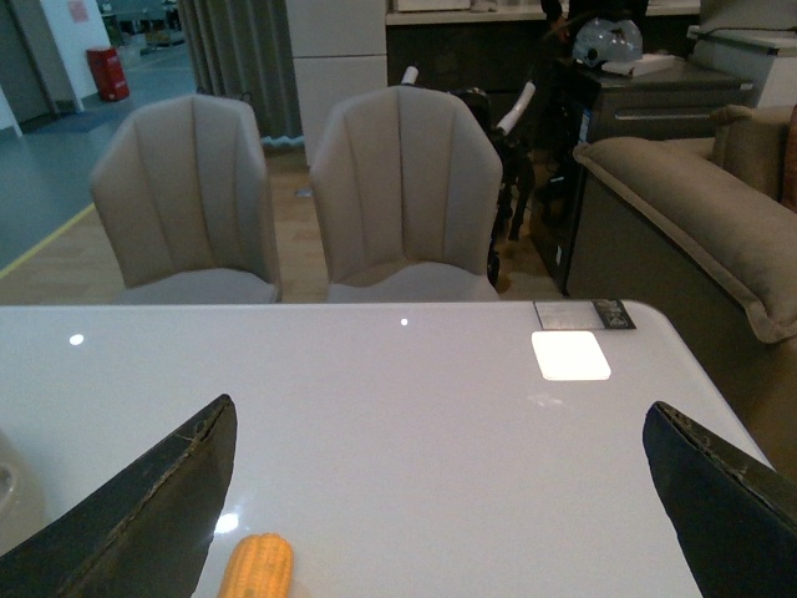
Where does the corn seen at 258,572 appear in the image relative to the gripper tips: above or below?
below
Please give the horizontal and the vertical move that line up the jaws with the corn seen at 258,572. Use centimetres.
11.4 cm left, 28.9 cm down
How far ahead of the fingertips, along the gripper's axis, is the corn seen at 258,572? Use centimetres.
approximately 14.2 cm
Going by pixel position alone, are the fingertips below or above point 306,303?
below
